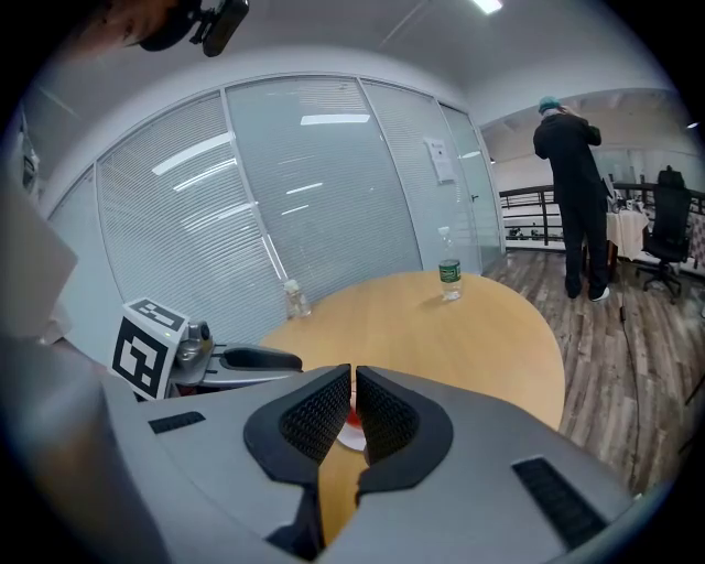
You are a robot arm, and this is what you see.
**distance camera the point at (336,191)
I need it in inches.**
39.4 in

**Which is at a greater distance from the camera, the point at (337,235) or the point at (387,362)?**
the point at (337,235)

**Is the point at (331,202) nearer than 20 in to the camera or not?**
no

